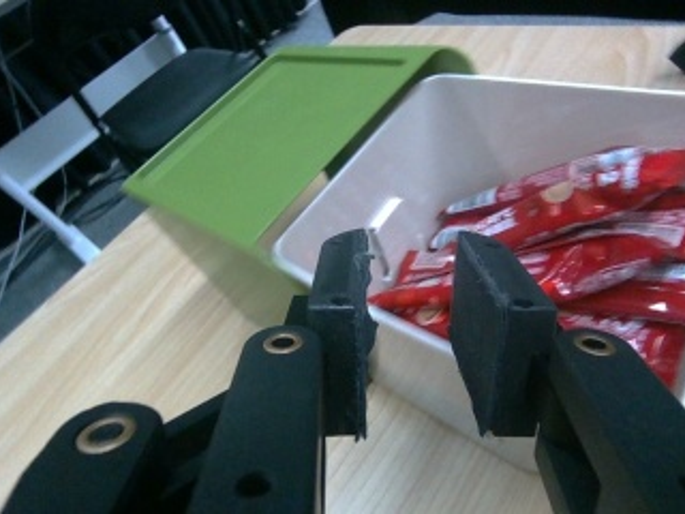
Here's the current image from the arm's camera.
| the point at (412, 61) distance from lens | 8.8 in |
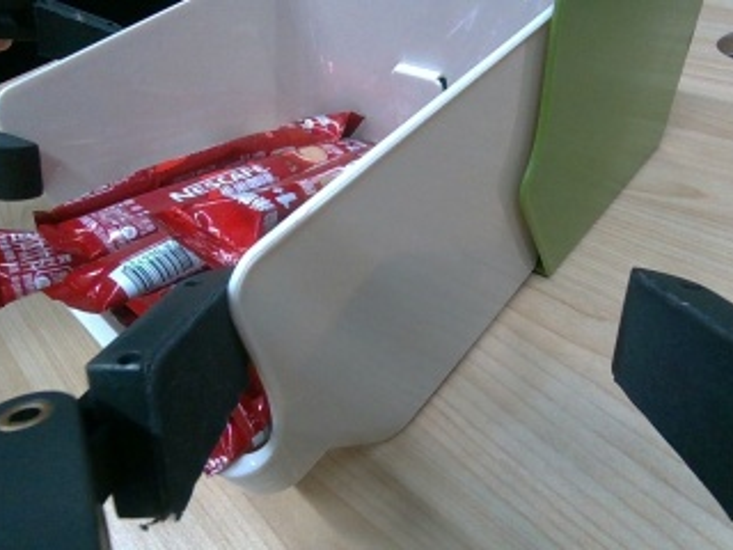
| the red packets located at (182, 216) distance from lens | 6.5 in |
